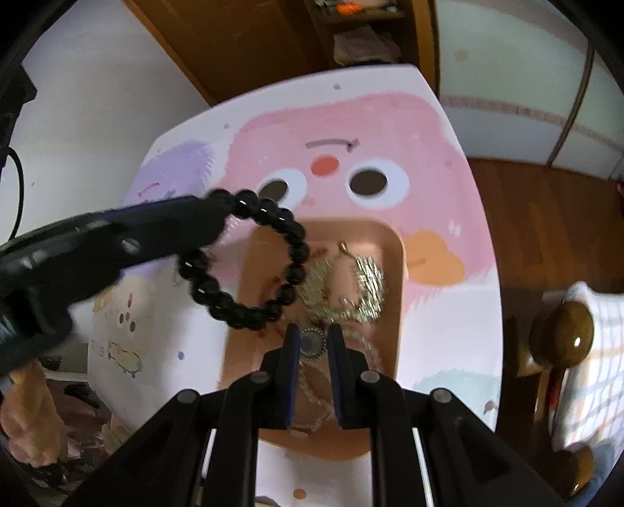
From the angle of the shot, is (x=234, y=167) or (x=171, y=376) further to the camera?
(x=234, y=167)

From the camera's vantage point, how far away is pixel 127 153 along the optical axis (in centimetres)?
76.7

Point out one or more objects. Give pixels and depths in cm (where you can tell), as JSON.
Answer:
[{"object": "tray", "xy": [394, 249]}, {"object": "table", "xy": [448, 312], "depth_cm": 17.6}, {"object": "bead bracelet", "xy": [249, 268]}]

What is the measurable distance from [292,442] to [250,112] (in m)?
0.48

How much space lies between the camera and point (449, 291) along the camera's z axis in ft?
0.59

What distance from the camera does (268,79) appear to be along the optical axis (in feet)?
3.74

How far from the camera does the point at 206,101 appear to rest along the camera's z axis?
1.24 metres

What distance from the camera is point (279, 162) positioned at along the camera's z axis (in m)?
0.29

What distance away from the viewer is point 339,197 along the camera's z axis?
244 millimetres

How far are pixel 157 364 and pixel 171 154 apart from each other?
42.6cm

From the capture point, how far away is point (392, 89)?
0.29m

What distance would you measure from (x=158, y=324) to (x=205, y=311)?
0.09m

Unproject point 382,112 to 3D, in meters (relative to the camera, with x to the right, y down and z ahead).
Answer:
(0.099, -0.220, 0.273)

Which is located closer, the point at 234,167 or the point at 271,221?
the point at 271,221

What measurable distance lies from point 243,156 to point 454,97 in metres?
0.86

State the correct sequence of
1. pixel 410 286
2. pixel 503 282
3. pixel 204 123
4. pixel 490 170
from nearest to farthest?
pixel 410 286, pixel 204 123, pixel 503 282, pixel 490 170

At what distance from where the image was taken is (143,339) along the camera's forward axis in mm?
267

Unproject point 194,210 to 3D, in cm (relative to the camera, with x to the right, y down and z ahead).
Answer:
(-4.3, -2.1, 7.7)
